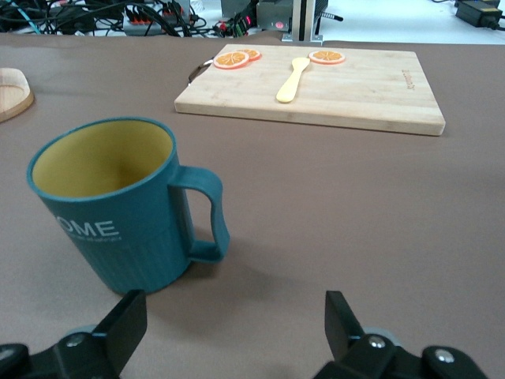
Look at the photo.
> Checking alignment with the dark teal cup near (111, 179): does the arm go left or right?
Going by the photo, left.
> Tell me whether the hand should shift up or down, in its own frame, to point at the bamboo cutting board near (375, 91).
For pointing at the bamboo cutting board near (375, 91), the required vertical shift in gripper coordinates is up.
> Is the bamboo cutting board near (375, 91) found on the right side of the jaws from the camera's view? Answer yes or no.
Yes.
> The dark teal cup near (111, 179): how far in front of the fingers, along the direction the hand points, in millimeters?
The dark teal cup near (111, 179): 71 millimeters.
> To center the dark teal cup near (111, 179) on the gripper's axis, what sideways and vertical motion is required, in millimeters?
The alignment correction needed for the dark teal cup near (111, 179) in the end effector's frame is 97 millimeters to the left and 66 millimeters up.
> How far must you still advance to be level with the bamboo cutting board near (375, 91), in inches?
The bamboo cutting board near (375, 91) is 10.0 inches ahead.
